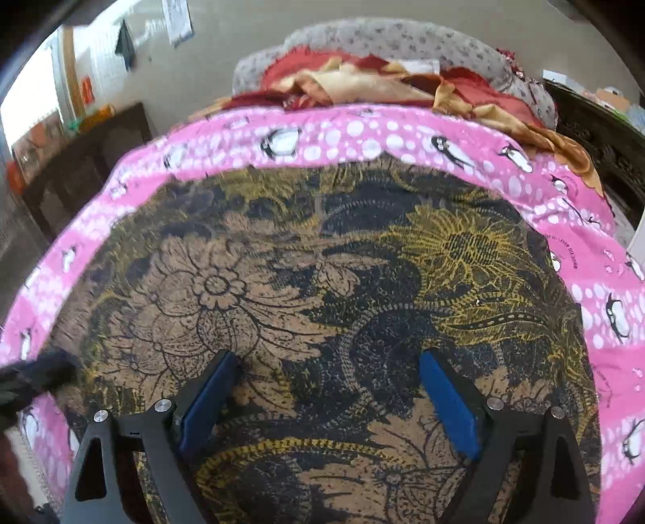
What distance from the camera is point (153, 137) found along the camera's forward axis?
1109 mm

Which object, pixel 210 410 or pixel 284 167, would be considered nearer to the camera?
pixel 210 410

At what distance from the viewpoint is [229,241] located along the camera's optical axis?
0.173m

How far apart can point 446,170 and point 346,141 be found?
0.335ft

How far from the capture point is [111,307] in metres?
0.150

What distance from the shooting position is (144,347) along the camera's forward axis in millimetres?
125

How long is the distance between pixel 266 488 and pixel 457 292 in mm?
136

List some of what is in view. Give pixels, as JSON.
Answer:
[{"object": "dark cabinet", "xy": [596, 133]}]

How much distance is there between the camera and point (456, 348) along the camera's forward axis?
0.347 ft

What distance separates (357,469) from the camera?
0.264 ft

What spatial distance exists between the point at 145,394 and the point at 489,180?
33.4 centimetres

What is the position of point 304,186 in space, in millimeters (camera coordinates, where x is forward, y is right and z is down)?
(203, -17, -85)

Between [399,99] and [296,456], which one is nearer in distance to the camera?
[296,456]

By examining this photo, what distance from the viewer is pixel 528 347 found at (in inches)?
3.59

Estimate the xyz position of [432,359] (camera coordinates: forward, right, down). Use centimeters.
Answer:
(9.4, 4.6, 3.2)

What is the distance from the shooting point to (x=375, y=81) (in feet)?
0.969

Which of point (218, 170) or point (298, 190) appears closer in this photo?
point (298, 190)

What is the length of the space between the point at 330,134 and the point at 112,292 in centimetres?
26.2
